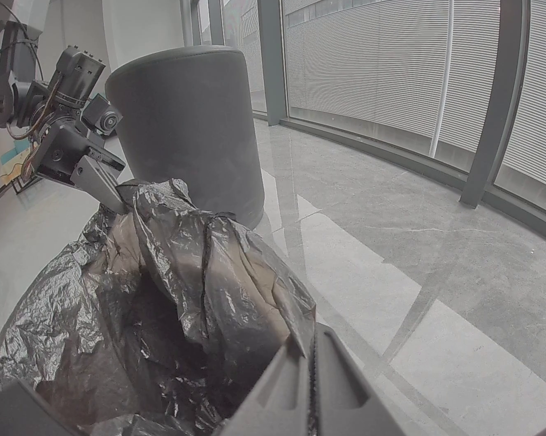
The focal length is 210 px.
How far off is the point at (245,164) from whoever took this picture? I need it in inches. 18.4
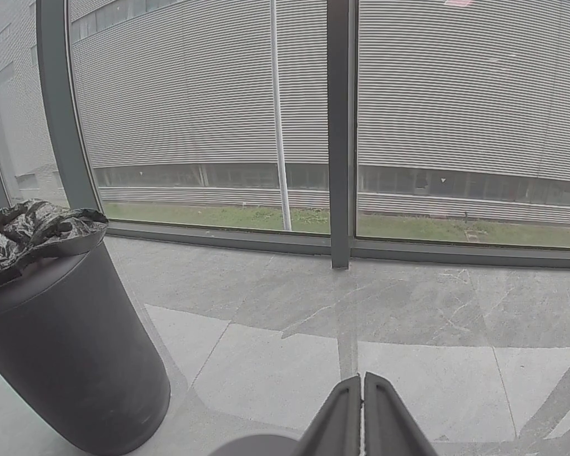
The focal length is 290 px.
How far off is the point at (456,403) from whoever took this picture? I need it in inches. 8.8
